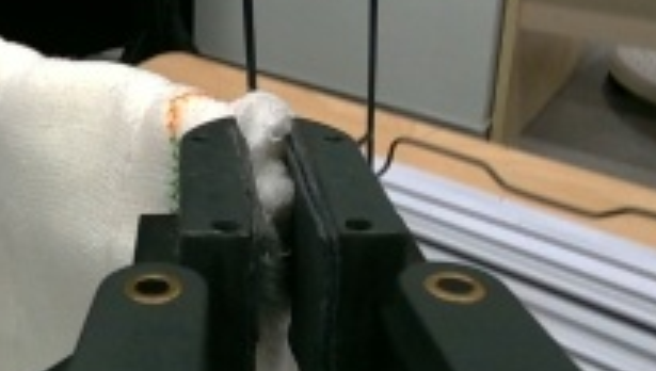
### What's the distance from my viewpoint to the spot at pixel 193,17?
1622 mm

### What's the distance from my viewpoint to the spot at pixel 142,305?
66 mm

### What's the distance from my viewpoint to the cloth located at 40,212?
160 mm

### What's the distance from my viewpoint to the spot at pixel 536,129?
1821 mm

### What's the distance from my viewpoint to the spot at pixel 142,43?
1594 mm

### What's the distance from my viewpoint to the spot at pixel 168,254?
86 mm

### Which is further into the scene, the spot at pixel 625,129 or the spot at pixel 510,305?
The spot at pixel 625,129

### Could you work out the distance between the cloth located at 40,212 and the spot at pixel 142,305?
107 mm

